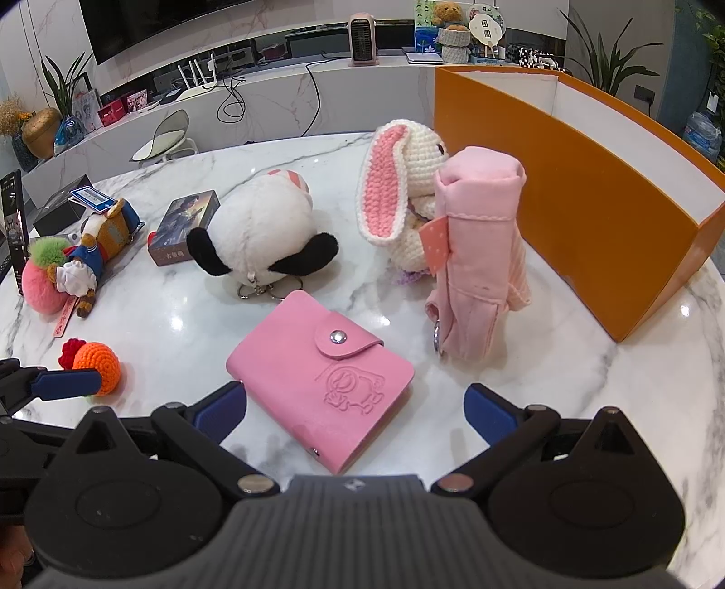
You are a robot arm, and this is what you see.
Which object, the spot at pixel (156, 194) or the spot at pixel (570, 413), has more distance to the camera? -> The spot at pixel (156, 194).
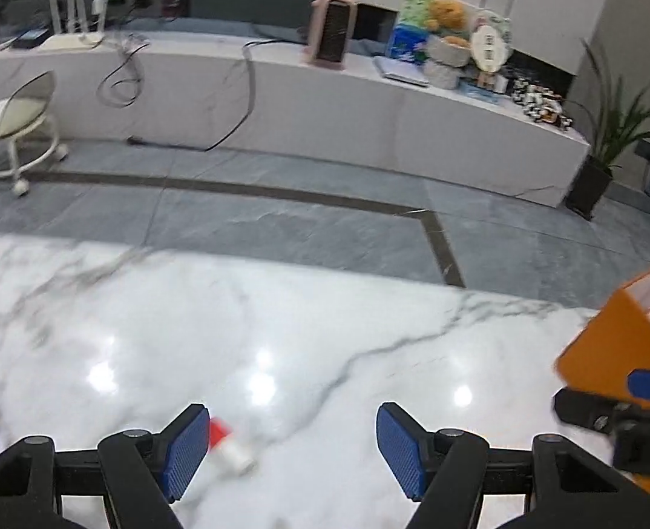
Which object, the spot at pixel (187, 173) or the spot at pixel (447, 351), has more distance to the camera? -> The spot at pixel (187, 173).
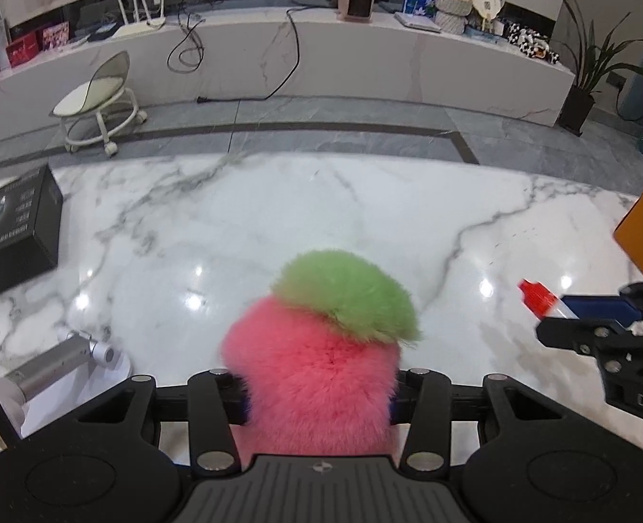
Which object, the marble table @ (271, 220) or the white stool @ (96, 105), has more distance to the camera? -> The white stool.
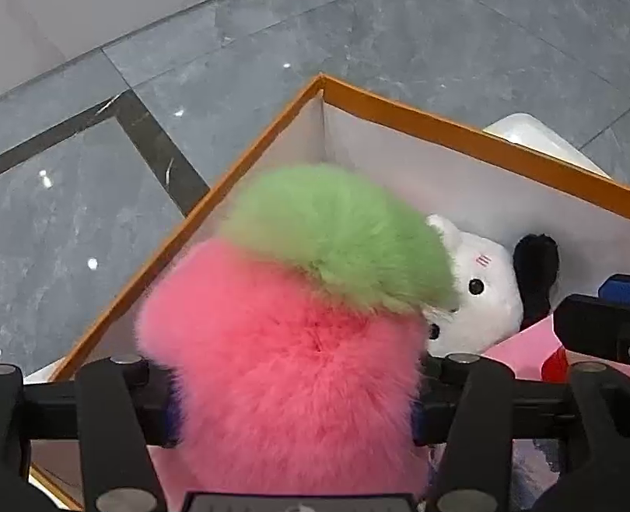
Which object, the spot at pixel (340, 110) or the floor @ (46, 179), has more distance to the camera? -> The floor @ (46, 179).
